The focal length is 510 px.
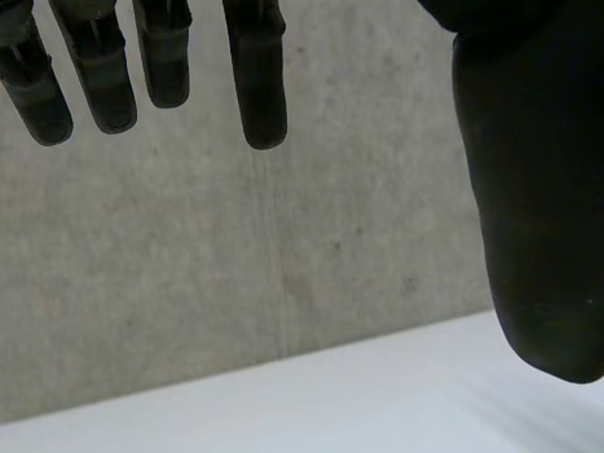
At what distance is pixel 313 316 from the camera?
748mm

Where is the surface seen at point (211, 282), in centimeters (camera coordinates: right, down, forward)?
(-12.5, 7.8, 69.0)

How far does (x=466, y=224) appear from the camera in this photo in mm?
814

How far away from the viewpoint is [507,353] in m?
0.69

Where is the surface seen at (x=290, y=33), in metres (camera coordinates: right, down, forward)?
(-0.017, -0.255, 0.691)

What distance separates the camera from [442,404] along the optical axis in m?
0.59

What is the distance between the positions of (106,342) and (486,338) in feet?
1.76

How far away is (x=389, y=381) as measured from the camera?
25.78 inches

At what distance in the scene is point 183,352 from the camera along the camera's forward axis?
68.7 centimetres

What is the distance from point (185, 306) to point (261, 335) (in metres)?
0.12

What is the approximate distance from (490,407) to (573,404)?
8.4 centimetres

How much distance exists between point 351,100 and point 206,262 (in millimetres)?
302

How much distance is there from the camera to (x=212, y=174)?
0.68m

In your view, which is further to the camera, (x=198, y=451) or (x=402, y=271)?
(x=402, y=271)

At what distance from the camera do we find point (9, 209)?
1.961ft

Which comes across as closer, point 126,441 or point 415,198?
point 126,441

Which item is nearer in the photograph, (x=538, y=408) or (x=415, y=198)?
(x=538, y=408)

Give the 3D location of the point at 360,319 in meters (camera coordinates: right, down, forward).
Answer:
(0.087, 0.141, 0.774)

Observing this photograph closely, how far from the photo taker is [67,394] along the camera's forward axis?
0.64 m

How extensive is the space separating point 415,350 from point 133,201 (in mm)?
442

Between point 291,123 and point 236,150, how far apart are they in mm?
87
